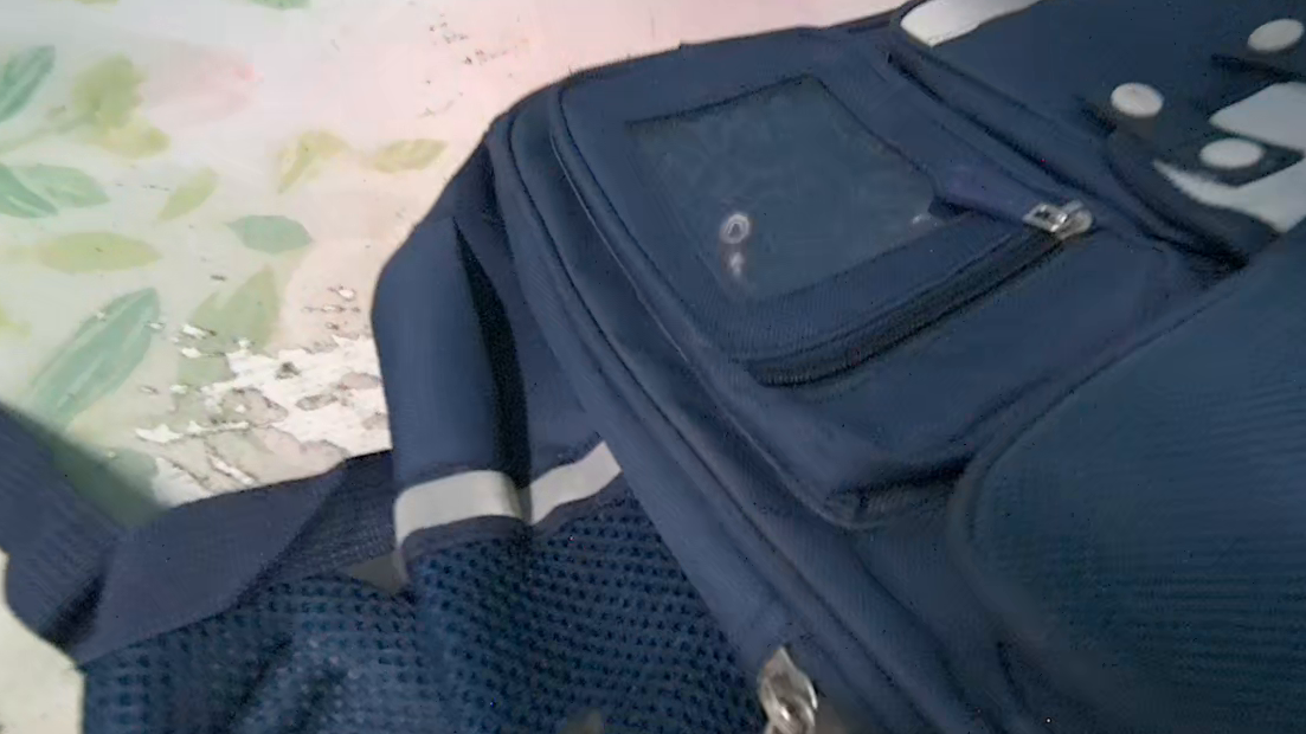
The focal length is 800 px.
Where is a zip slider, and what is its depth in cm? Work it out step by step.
Location: (977, 190)
Edges: (940, 179), (1092, 227)
Size in the image = sqrt((1092 - 940)^2 + (227 - 179)^2) = 159 px
True size: about 3.9 cm
Depth = focal length * true size / size in the image = 800 * 3.9 / 159 = 19.6 cm
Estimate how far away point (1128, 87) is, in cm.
24.6
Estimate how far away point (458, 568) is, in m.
0.17
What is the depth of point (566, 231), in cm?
18.5
